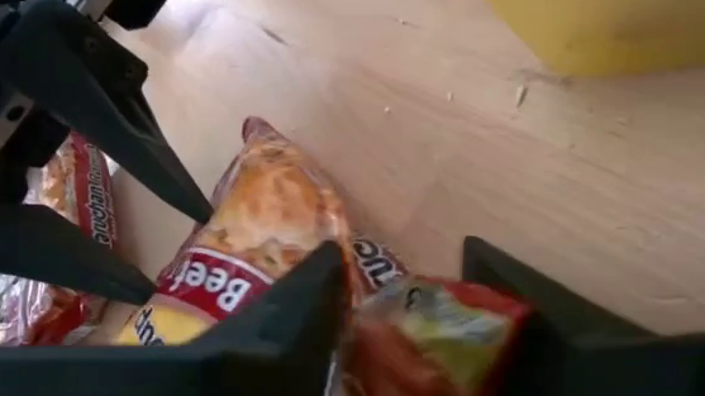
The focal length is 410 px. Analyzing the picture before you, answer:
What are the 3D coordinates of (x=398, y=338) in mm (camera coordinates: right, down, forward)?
(8, 24, 71)

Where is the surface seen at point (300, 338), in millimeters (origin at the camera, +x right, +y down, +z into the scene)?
(-8, 22, 64)

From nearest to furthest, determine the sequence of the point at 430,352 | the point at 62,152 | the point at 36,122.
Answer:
the point at 430,352 → the point at 36,122 → the point at 62,152

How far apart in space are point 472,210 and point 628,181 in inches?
1.42

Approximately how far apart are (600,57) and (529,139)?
24 millimetres

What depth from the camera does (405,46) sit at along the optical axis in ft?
0.449

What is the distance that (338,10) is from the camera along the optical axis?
0.535 feet

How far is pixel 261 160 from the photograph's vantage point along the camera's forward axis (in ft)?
0.432

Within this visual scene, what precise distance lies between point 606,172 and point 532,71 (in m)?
0.034

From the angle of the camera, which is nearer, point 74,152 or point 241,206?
point 241,206

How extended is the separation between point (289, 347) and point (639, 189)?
0.261ft

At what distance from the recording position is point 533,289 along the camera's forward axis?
0.074 metres

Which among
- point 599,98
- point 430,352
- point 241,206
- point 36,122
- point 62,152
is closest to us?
point 430,352

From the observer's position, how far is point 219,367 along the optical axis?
0.037 metres

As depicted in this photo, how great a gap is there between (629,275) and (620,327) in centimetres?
3.0

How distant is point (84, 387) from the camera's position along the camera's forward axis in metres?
0.037

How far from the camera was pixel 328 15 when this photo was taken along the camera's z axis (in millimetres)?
166

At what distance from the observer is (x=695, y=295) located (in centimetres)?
7.7

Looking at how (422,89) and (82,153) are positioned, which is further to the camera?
(82,153)

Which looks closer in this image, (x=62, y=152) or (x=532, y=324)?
(x=532, y=324)

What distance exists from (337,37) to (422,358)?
0.129 meters

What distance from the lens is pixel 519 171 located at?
0.340ft

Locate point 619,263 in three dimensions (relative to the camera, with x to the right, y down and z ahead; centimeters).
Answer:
(5.7, 1.4, 8.6)
